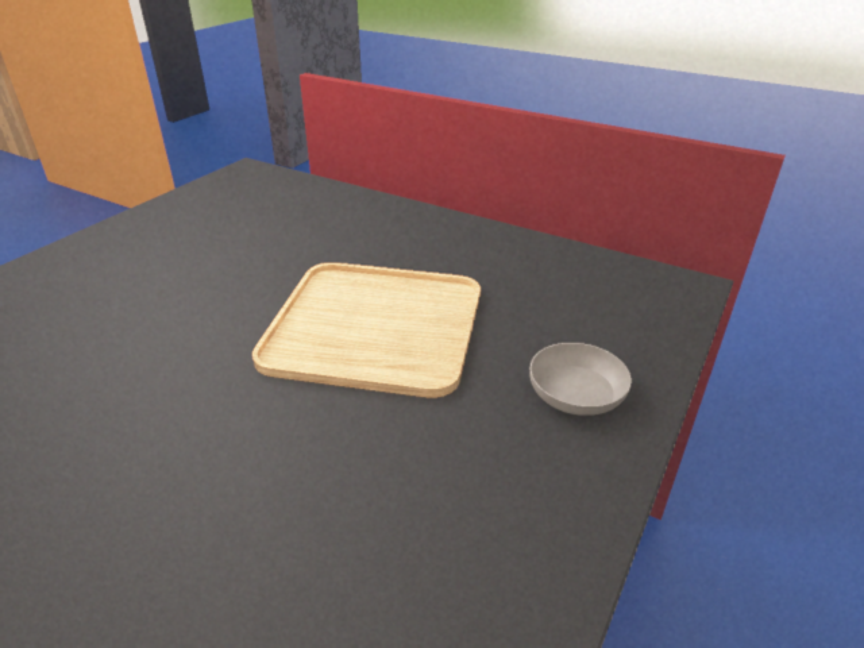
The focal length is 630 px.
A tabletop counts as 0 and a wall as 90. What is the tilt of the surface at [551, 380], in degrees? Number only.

1

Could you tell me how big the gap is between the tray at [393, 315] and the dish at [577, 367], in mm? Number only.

71

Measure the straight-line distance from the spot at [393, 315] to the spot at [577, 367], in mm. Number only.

223

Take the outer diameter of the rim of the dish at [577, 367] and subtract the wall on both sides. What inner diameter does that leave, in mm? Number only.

97

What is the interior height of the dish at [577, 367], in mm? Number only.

22

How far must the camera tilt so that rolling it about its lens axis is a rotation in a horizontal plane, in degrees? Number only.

55

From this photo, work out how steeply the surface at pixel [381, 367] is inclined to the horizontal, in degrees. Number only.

0

